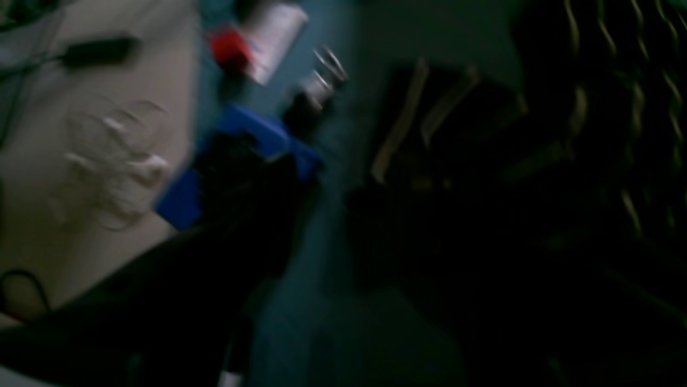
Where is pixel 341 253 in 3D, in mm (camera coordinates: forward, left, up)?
(254, 7, -50)

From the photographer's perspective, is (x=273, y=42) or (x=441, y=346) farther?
(x=273, y=42)

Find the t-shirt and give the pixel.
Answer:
(616,108)

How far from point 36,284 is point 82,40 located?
0.314 m

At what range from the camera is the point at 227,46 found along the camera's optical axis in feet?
0.973

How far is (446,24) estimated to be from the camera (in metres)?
0.277

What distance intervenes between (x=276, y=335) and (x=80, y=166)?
0.307m

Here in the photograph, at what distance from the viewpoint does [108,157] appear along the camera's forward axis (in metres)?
0.330

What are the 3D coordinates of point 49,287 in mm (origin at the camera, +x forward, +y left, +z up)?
(312, 327, -99)

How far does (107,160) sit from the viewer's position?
330 millimetres

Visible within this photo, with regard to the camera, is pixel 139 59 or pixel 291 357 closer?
pixel 291 357

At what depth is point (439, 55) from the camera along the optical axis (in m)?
0.271

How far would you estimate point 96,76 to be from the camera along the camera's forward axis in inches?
14.30

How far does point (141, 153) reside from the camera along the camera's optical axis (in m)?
0.321

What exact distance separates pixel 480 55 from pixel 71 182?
461 mm

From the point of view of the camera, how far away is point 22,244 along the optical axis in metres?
0.332

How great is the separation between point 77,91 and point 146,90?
112mm
